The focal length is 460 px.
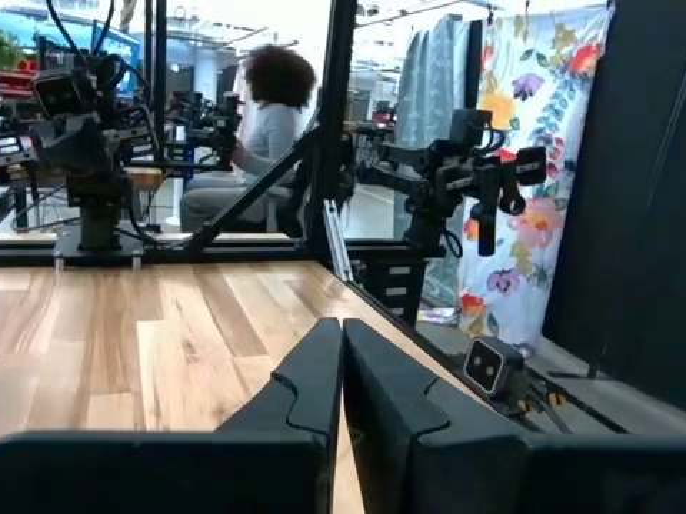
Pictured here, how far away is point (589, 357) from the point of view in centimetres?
194.1

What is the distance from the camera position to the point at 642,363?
176.7cm

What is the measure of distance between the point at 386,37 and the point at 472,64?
1.005 m

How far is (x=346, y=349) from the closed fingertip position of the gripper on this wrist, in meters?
0.023

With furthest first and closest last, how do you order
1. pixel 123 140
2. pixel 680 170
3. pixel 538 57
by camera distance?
pixel 538 57 → pixel 680 170 → pixel 123 140

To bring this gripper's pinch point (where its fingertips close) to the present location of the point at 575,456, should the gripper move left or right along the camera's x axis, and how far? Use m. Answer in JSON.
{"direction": "right", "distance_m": 0.016}

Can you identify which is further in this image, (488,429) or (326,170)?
(326,170)

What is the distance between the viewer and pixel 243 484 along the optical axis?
3.4 cm

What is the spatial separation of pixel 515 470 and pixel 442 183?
0.829 metres

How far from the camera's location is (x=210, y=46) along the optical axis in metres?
4.259

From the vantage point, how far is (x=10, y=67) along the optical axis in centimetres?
164.0

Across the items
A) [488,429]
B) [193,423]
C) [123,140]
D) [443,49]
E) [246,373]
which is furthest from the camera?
[443,49]

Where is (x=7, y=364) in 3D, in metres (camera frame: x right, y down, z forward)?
(-0.323, 0.104, 0.417)

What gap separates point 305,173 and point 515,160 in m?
0.352

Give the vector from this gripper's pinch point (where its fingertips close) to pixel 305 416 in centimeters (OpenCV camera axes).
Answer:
(-0.6, 0.1, -4.9)

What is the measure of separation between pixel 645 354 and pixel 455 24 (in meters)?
2.047

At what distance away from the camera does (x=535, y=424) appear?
45.3 centimetres

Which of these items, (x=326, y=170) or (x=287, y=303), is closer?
(x=287, y=303)

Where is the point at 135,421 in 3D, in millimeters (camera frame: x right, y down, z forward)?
(-176, 140, 376)

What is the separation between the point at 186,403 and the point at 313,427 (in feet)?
1.288

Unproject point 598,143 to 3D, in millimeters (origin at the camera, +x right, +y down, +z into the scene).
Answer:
(993, -445, 1887)

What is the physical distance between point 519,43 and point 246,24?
9.971 ft

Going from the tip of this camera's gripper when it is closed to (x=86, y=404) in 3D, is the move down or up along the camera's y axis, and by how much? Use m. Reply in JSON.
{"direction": "down", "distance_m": 0.109}

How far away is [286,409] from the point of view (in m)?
0.062

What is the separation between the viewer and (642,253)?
1762 millimetres

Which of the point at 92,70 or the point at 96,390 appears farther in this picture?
the point at 92,70

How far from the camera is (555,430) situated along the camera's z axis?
1.466ft
